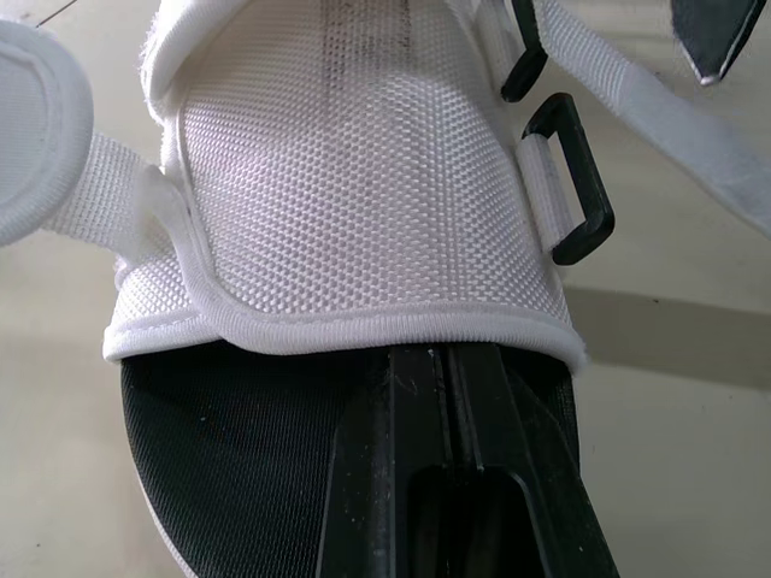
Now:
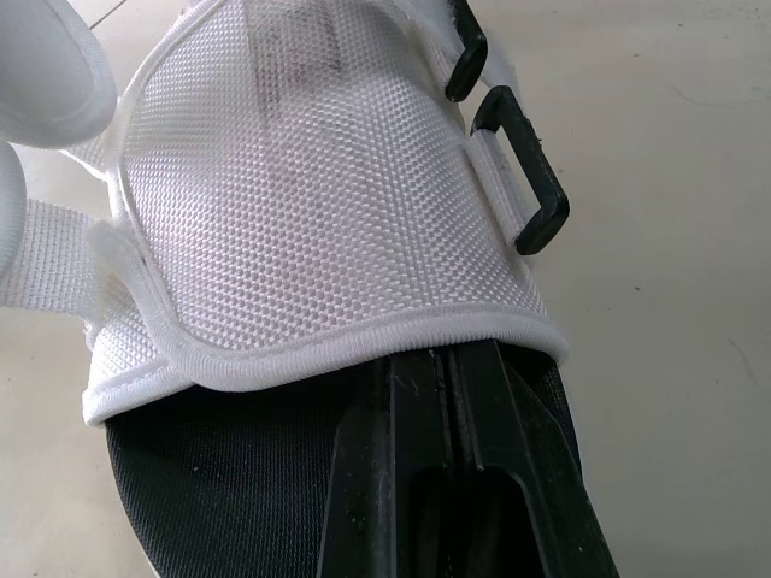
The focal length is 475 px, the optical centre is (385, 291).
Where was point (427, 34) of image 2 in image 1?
[493, 25]
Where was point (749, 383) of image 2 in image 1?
[753, 391]
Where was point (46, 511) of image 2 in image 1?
[48, 460]
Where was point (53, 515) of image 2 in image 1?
[56, 465]
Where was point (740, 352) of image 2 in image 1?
[745, 362]
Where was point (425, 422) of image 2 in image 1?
on the gripper
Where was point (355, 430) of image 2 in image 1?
on the gripper
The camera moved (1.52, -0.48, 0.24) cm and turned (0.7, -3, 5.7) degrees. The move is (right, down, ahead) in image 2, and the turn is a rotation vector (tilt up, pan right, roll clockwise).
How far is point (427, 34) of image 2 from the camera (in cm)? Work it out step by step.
Match in image 1: (493, 25)
Lens distortion: small
Corrected for the turn = (493, 25) rotated by (-0.7, 3, -5.7) degrees = (492, 19)
Shift in x = 492 - 427 = 65 px
Pixels from centre = 492 - 385 = 107 px
Depth = (focal length · move right - pixels from centre · move ahead) / shift = (475 · 1.52 - 107 · 0.24) / 65 = (722 - 25.68) / 65 = 696.32 / 65 = 10.7 cm
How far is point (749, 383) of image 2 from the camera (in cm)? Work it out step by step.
Match in image 1: (753, 391)
Lens distortion: small
Corrected for the turn = (753, 391) rotated by (-0.7, 3, -5.7) degrees = (804, 362)
Shift in x = 804 - 749 = 55 px
Pixels from centre = 804 - 385 = 419 px
Depth = (focal length · move right - pixels from centre · move ahead) / shift = (475 · 1.52 - 419 · 0.24) / 55 = (722 - 100.56) / 55 = 621.44 / 55 = 11.3 cm
